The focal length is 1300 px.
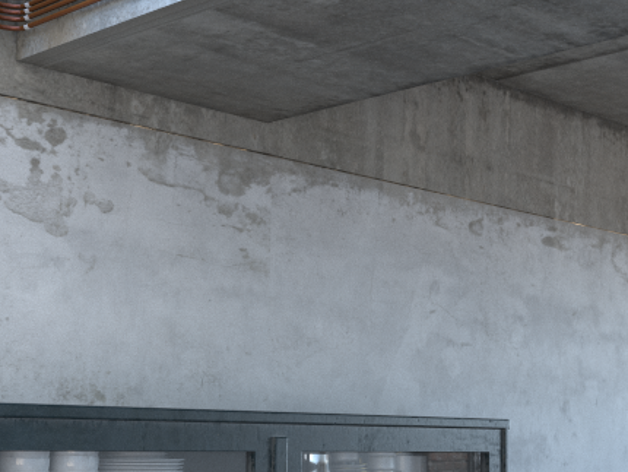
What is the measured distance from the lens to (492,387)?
19.2ft

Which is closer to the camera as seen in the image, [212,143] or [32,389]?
[32,389]

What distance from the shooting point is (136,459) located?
3.77 meters

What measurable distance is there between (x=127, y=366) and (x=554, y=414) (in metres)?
2.49

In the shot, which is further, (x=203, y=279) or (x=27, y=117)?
(x=203, y=279)

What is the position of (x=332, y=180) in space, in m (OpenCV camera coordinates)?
(0.08, -0.22, 5.26)

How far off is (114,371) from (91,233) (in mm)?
478

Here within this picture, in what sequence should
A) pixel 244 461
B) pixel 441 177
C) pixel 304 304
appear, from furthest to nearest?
pixel 441 177, pixel 304 304, pixel 244 461

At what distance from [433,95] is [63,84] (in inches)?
75.4

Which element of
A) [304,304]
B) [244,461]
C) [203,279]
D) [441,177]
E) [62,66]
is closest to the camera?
[244,461]

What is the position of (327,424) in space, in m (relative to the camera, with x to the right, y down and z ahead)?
(0.05, 0.62, 4.27)

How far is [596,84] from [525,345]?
1281mm

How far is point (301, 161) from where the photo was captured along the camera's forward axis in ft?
16.9

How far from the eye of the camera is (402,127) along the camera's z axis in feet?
18.3

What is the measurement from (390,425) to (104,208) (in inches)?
48.7

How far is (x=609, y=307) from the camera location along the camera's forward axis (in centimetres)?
657

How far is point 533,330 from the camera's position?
610cm

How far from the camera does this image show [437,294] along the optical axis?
5.64 meters

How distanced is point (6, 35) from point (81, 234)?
686mm

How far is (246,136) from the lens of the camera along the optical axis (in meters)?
4.96

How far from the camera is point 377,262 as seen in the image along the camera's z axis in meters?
5.40

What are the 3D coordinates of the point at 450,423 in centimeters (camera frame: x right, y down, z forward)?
(50, 68, 470)

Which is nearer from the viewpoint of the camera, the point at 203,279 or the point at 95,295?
the point at 95,295
